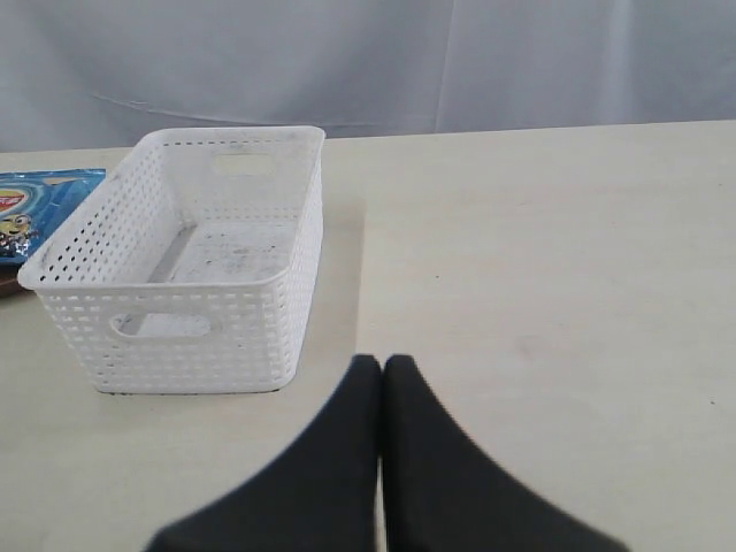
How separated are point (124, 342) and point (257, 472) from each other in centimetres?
10.6

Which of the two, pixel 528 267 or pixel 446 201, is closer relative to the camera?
pixel 528 267

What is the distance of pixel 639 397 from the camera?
13.48 inches

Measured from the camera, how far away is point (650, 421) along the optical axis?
328 mm

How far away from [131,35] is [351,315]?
2.531 feet

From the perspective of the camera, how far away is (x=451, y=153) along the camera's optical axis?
63.8 cm

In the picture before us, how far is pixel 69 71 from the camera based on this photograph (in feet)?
3.220

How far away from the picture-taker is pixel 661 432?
321 mm

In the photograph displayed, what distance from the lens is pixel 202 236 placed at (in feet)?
1.662

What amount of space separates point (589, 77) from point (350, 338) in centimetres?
80.4

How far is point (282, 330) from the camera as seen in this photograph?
1.077 feet

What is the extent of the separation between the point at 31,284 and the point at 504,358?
0.924 feet

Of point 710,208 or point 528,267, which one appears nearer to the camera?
point 528,267

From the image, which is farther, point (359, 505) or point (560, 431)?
point (560, 431)

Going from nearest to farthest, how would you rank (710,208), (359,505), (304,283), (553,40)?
(359,505) → (304,283) → (710,208) → (553,40)

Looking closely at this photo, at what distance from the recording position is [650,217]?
1.665 ft

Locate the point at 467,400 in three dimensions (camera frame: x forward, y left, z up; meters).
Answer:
(0.344, -0.061, -0.090)

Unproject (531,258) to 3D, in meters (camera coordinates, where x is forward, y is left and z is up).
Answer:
(0.464, -0.135, -0.004)

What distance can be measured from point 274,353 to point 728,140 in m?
0.574

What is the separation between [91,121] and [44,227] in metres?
0.647

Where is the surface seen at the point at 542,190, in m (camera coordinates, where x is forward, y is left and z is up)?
(0.557, -0.172, 0.061)

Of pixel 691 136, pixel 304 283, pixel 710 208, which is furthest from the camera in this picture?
pixel 691 136

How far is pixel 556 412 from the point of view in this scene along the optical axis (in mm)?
335
